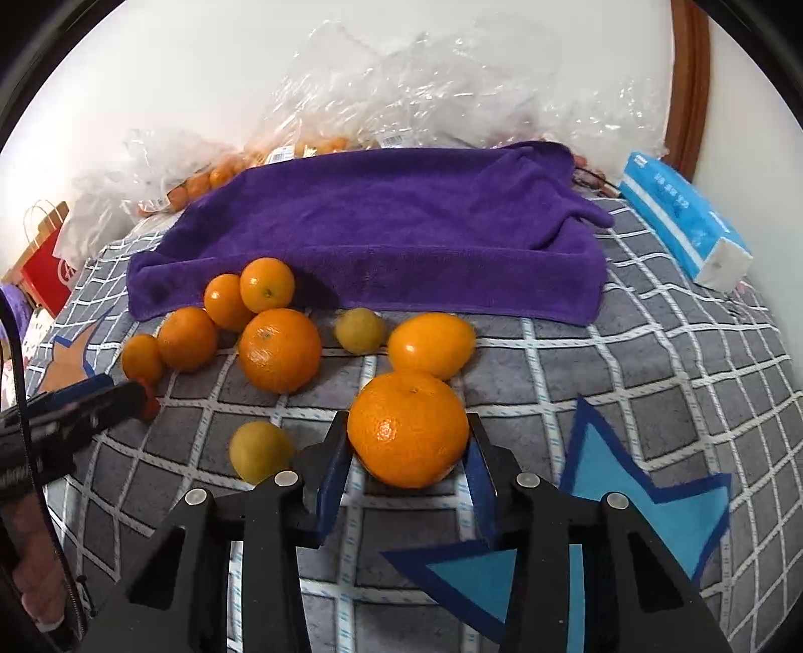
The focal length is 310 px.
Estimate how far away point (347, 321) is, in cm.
14.8
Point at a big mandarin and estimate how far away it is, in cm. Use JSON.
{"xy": [408, 422], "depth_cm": 9.2}
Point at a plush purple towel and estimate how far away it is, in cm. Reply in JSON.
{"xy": [391, 230], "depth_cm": 22.5}
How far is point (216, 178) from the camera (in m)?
0.355
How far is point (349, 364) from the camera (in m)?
0.153
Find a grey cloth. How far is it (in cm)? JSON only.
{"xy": [665, 386], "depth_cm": 12.0}
